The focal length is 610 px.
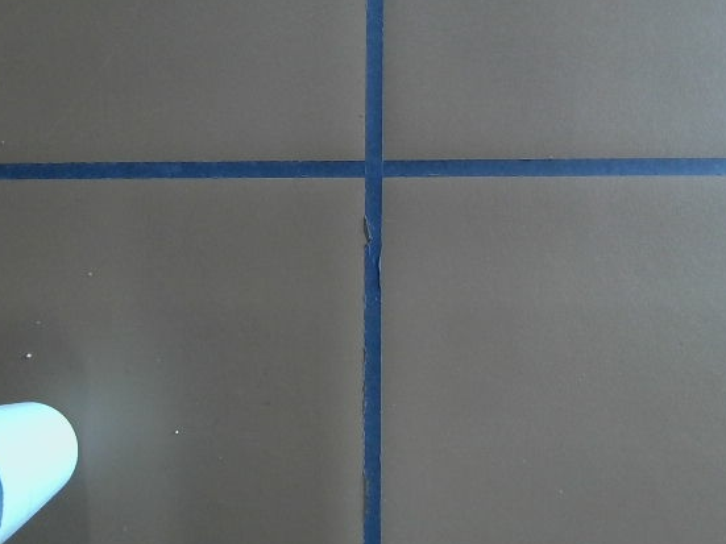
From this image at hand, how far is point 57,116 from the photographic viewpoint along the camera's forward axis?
0.371 meters

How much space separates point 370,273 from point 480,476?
0.440ft

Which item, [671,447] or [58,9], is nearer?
[671,447]

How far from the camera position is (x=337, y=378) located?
0.361 metres

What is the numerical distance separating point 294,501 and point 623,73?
317mm

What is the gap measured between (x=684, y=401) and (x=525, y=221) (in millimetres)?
138

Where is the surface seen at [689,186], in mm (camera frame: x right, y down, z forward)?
(190, -50, 345)

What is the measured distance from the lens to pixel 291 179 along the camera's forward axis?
1.187 feet

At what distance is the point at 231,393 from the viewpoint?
0.366m

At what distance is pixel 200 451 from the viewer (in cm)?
36.7

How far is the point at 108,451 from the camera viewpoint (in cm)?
37.1

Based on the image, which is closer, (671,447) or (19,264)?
(671,447)

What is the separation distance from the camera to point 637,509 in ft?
1.147

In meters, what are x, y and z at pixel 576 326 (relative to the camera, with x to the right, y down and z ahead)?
(0.124, 0.031, 0.351)

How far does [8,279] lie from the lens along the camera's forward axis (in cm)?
37.5

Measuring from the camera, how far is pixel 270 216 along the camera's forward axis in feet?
1.191

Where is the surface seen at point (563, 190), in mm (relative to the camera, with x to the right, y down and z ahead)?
(117, -48, 351)

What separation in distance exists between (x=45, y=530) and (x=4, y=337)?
11.8 cm

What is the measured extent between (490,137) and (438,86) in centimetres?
4.3

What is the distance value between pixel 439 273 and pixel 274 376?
114mm
